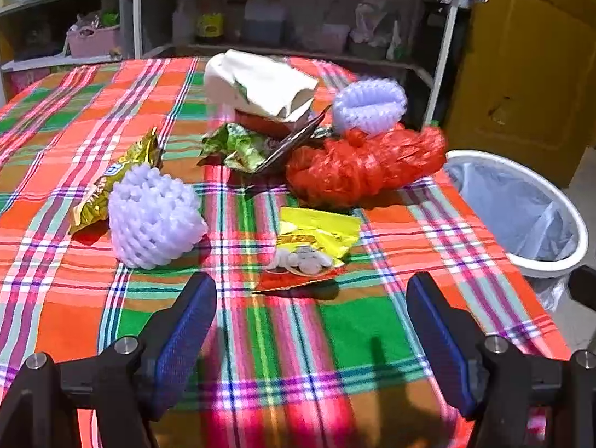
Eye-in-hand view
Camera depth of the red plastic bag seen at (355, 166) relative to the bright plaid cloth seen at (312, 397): farther.
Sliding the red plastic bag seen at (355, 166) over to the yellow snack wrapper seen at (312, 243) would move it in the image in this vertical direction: down.
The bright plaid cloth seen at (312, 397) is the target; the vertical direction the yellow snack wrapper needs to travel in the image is down.
